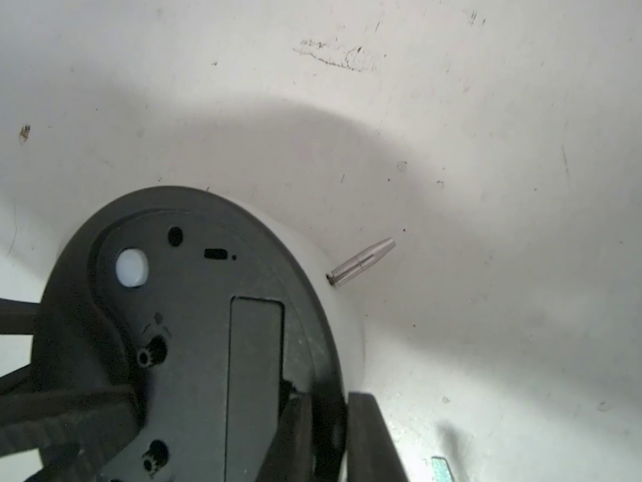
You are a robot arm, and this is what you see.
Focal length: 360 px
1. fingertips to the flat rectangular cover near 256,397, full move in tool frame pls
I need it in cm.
1.0 cm to the left, then 0.0 cm up, then 0.1 cm forward
